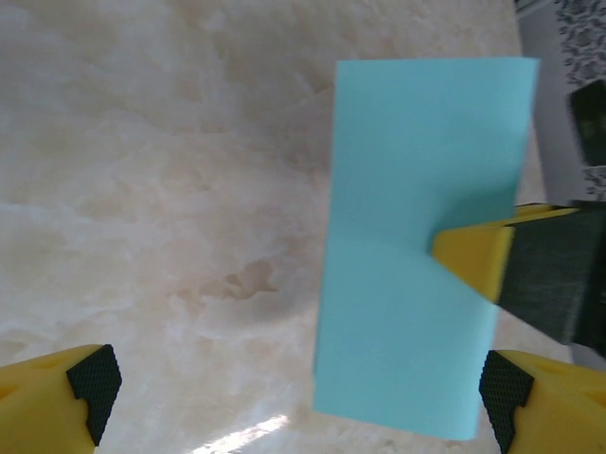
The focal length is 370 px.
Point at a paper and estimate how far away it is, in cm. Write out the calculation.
Location: (430, 137)
Opposite edges: (389, 426), (438, 60)
Span in the image = sqrt((438 - 389)**2 + (426 - 60)**2) = 369 px
True span ~ 19.6 cm
Distance = focal length * true span / span in the image = 370 * 19.6 / 369 = 19.7 cm
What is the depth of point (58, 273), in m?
0.212
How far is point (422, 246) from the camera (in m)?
0.192
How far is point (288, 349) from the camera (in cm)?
29.6
